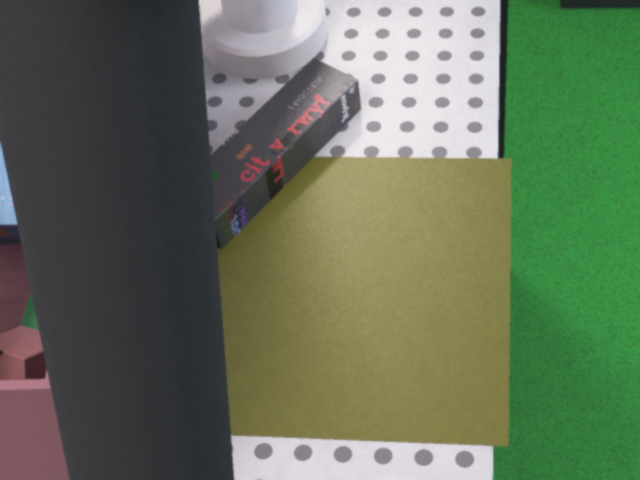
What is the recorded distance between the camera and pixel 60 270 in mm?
403

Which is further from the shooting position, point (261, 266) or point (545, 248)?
point (545, 248)

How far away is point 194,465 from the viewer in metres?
0.47

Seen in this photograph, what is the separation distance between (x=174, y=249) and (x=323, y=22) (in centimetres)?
74.9

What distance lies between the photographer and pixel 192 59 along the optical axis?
374 mm

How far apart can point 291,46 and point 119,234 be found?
73.1cm

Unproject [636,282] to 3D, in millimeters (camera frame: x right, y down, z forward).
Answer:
(445, 60, 1817)

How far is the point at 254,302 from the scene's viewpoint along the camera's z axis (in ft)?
3.21

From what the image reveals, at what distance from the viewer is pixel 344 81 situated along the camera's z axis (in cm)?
106.1

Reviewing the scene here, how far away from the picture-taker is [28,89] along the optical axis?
0.36m

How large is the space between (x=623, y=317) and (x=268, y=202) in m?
0.89

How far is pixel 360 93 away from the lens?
1103 millimetres

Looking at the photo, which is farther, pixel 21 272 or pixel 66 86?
pixel 21 272

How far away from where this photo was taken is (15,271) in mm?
1016

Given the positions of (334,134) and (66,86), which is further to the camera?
(334,134)

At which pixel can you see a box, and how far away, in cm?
(279, 143), 102.5 cm

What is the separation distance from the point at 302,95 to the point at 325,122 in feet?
0.10

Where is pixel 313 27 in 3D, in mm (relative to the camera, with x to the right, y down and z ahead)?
(-6, -183, 1111)
